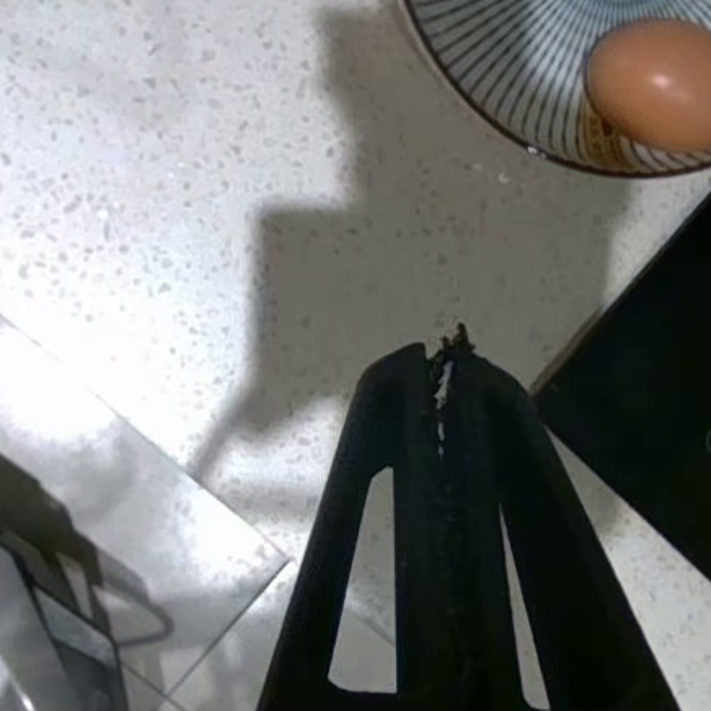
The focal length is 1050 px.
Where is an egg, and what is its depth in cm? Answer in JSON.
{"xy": [666, 77], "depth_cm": 35.1}
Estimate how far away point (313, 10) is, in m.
0.37
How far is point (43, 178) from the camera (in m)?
0.36
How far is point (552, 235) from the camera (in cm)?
39.7
